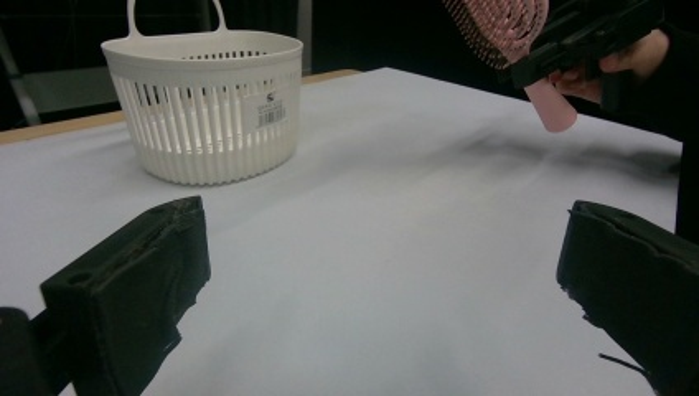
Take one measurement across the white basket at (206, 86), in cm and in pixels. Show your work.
Real size ≈ 13.8 cm
Edges: (117, 92), (299, 92)
Size in pixels = 299 − 117 = 182 px
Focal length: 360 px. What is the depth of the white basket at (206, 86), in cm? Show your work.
Distance from the camera = focal length × real size ÷ size in pixels = 360 × 13.8 ÷ 182 = 27.3 cm
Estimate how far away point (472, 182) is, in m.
0.337
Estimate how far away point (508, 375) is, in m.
0.171
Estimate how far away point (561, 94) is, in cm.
33.8
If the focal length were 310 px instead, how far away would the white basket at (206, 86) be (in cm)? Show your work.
Distance from the camera = focal length × real size ÷ size in pixels = 310 × 13.8 ÷ 182 = 23.5 cm
